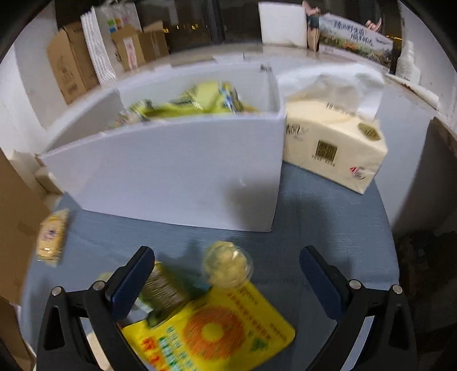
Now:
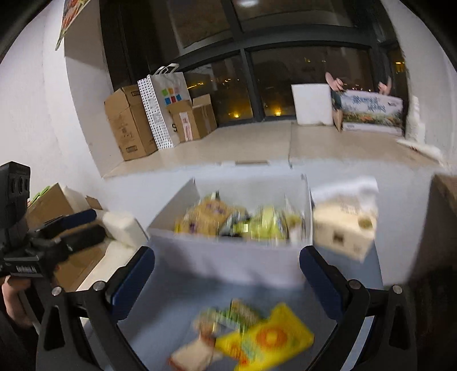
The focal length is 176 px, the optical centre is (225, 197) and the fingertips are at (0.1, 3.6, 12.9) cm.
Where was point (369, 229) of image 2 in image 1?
[377, 140]
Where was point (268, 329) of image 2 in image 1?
[205, 315]
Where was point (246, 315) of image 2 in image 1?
[166, 287]
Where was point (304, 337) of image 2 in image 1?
[277, 333]
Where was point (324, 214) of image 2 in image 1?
[301, 111]
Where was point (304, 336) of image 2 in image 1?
[276, 330]
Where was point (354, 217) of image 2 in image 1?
[351, 119]
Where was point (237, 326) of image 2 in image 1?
[149, 308]
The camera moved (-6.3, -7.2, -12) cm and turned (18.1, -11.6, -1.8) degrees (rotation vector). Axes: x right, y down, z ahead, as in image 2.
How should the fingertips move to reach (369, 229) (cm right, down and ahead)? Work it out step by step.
Same point in image 1: (377, 140)
Lens distortion: too large to triangulate
Depth by eye ≈ 22.4 cm
Right of the camera ≈ 25.0 cm
Down from the camera ≈ 5.5 cm
From the fingertips = (right, down, depth) − fingertips = (25.0, 5.5, 22.4) − (0.1, 3.6, 12.9) = (24.9, 1.9, 9.5) cm
Between the fingers? no
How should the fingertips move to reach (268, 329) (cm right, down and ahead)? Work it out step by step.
Same point in image 1: (205, 315)
Lens distortion: too large to triangulate
Depth by eye ≈ 20.4 cm
Right of the camera ≈ 6.5 cm
Down from the camera ≈ 19.9 cm
From the fingertips = (right, down, depth) − fingertips = (6.5, 19.9, 20.4) − (0.1, 3.6, 12.9) = (6.4, 16.3, 7.5) cm
Between the fingers? no
